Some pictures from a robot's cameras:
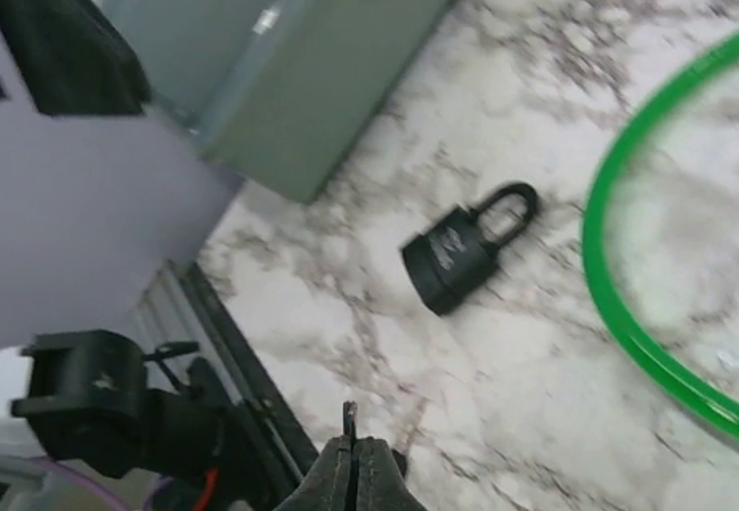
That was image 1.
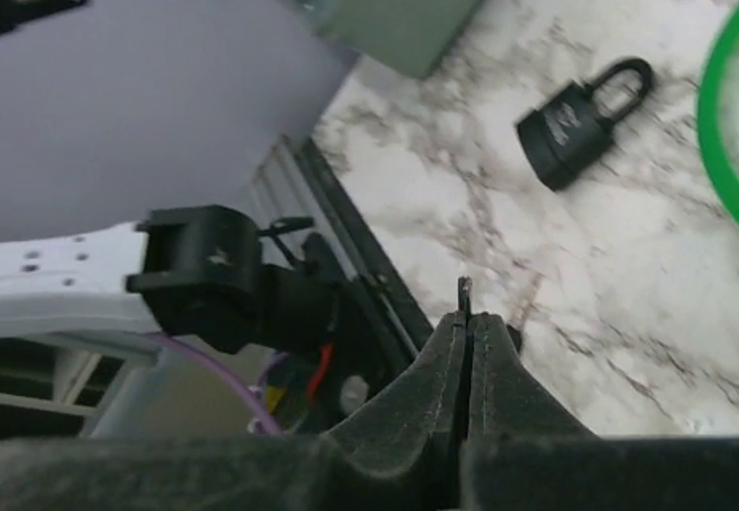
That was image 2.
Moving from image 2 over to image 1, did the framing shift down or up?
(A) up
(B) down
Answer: A
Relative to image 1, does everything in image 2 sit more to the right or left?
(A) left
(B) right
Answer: B
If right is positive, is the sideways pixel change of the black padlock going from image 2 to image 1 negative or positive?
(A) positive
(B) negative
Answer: B
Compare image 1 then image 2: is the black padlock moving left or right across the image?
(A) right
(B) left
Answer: A
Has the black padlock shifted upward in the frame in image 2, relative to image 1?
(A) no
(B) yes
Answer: B
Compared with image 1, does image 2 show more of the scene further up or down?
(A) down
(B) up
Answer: A
